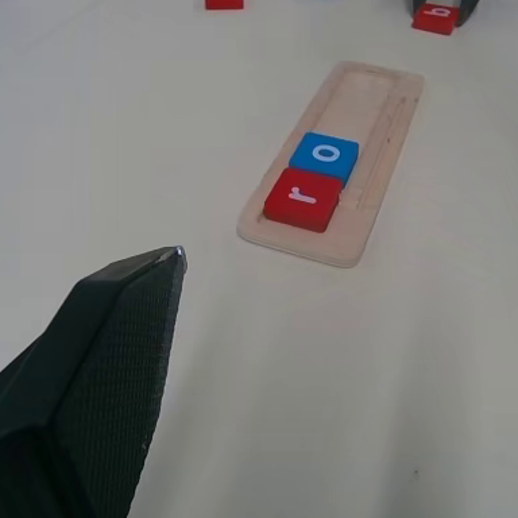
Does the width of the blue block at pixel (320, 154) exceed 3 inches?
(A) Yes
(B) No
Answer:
(B)
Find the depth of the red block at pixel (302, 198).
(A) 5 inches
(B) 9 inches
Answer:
(B)
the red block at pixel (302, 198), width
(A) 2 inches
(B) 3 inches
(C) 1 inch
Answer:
(C)
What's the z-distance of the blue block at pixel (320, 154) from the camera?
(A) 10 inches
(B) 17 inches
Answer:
(A)
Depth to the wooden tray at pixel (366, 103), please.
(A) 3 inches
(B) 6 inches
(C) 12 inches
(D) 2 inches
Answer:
(C)
